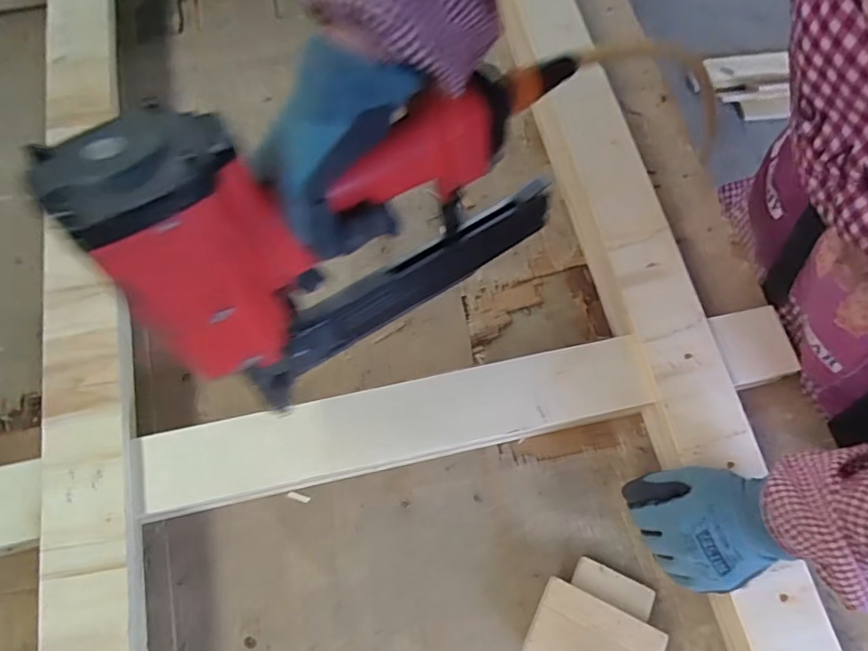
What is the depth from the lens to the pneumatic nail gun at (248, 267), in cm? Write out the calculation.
Edge pixels: (29, 149), (555, 87)
True size across the view ≈ 36.0 cm
Apparent size = √((555 − 29)² + (149 − 87)²) = 530 px
Focal length ≈ 520 px
Distance from the camera = focal length × true size ÷ apparent size = 520 × 36.0 ÷ 530 = 35.3 cm
